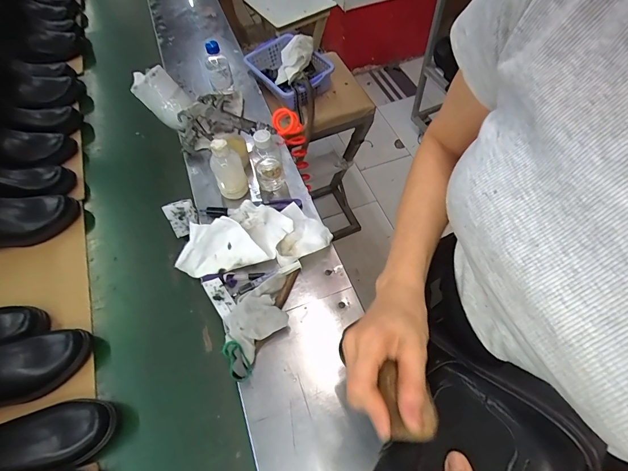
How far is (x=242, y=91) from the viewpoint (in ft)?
2.973

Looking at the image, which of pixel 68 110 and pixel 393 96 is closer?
pixel 68 110

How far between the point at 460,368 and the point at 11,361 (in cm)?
65.7

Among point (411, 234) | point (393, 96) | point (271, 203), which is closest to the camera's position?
point (411, 234)

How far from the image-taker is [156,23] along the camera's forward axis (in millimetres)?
1098

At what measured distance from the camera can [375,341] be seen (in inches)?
10.48

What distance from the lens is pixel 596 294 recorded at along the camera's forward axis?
0.173 metres

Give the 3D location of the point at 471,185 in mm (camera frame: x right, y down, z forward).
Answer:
(111, -35, 239)

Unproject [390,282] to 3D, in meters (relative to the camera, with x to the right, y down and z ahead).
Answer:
(0.075, 0.046, 0.333)

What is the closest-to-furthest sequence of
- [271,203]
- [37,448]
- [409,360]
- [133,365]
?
[409,360]
[37,448]
[133,365]
[271,203]

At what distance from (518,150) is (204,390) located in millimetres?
550

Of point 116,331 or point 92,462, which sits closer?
point 92,462

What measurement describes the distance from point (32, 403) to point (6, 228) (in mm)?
357

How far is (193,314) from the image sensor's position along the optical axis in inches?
24.28

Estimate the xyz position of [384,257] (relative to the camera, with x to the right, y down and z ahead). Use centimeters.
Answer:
(31.9, 10.1, 152.7)

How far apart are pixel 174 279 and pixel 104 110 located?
0.623m

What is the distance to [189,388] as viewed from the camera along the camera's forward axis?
558 mm

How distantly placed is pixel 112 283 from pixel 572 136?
2.380 feet

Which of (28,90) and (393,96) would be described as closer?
(28,90)

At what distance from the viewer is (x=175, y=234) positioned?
68.8cm

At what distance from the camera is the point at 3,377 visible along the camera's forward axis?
0.525 meters

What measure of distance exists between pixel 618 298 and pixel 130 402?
0.641 meters

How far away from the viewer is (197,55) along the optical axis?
117.1 centimetres
